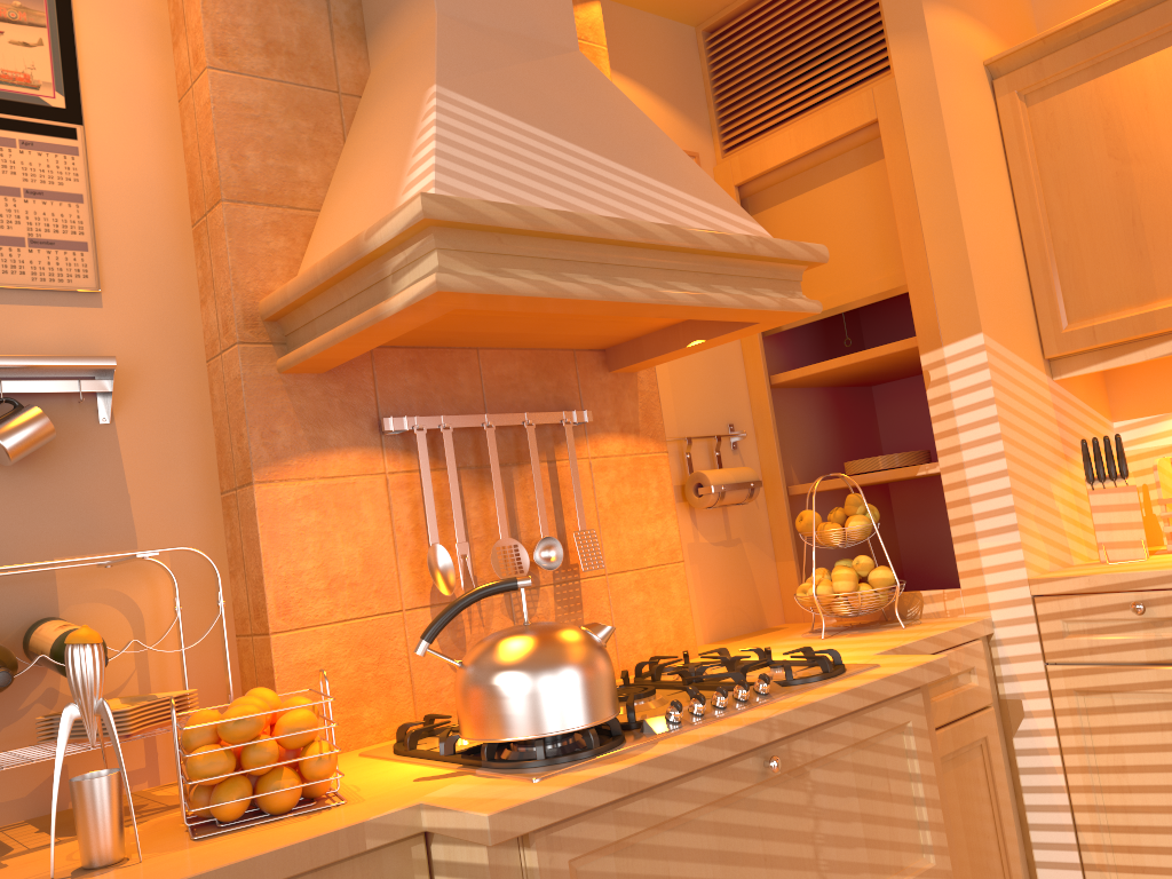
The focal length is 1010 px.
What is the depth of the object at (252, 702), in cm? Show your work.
Edge pixels: (235, 699), (271, 723)
Actual span ≈ 6.0 cm
Span in the image = √((271 − 235)² + (723 − 699)²) = 43 px
Depth = focal length × actual span / span in the image = 1010 × 6.0 / 43 = 140.9 cm
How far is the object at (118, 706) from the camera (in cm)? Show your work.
Edge pixels: (36, 719), (197, 701)
Actual span ≈ 24.3 cm
Span in the image = √((197 − 36)² + (719 − 701)²) = 162 px
Depth = focal length × actual span / span in the image = 1010 × 24.3 / 162 = 151.5 cm
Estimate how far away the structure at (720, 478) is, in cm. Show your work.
Edge pixels: (685, 480), (761, 481)
Actual span ≈ 19.6 cm
Span in the image = √((761 − 685)² + (481 − 480)²) = 76 px
Depth = focal length × actual span / span in the image = 1010 × 19.6 / 76 = 260.5 cm
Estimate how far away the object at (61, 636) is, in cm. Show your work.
Edge pixels: (23, 637), (108, 659)
Actual span ≈ 12.8 cm
Span in the image = √((108 − 23)² + (659 − 637)²) = 88 px
Depth = focal length × actual span / span in the image = 1010 × 12.8 / 88 = 146.9 cm
